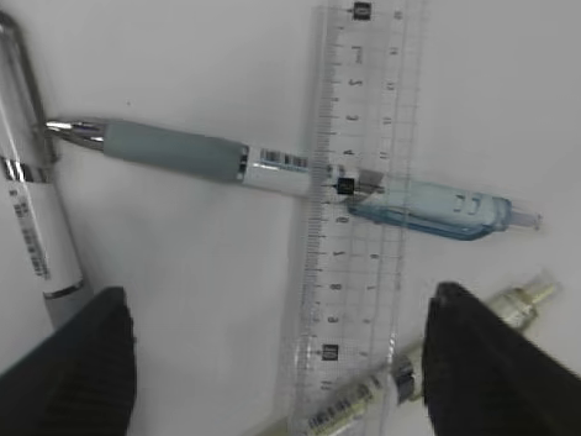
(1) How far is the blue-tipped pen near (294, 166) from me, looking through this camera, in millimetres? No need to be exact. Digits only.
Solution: 177
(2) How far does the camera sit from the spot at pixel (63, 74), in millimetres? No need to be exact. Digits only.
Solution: 170
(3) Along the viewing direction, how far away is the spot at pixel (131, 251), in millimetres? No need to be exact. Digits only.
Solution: 182
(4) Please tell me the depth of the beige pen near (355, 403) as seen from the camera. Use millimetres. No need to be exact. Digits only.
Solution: 192
